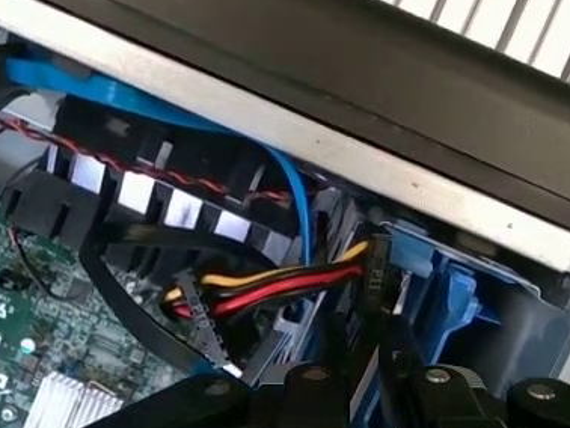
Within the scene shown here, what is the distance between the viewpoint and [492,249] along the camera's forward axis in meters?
0.16

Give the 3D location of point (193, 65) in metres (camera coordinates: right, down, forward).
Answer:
(-0.024, -0.040, 0.159)

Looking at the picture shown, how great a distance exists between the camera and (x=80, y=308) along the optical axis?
334 millimetres

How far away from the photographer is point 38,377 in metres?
0.34

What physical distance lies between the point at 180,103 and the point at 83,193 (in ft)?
0.33

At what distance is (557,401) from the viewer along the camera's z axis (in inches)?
3.98

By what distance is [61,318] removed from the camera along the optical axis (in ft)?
1.10

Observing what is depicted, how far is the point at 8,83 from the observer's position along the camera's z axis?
0.653 feet

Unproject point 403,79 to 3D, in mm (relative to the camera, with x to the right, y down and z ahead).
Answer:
(31, -36, 153)

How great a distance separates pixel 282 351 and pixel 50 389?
0.501ft

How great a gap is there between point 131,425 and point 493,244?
0.358ft

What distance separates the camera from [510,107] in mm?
153

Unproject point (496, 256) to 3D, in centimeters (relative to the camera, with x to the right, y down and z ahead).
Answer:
(6.2, 1.3, 17.2)

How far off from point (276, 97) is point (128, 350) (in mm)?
223

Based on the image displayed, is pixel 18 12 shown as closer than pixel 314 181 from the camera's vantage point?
Yes

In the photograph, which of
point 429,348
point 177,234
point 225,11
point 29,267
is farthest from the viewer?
point 29,267

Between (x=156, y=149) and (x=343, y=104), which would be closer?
(x=343, y=104)

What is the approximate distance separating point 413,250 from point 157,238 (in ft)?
0.35

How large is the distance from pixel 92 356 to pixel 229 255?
0.488ft

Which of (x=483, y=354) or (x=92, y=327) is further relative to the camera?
(x=92, y=327)

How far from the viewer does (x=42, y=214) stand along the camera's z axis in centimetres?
24.7

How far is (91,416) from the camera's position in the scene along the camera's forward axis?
33.2 cm

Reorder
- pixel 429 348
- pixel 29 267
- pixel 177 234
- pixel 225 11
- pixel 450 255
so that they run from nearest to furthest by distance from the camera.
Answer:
pixel 225 11, pixel 450 255, pixel 429 348, pixel 177 234, pixel 29 267
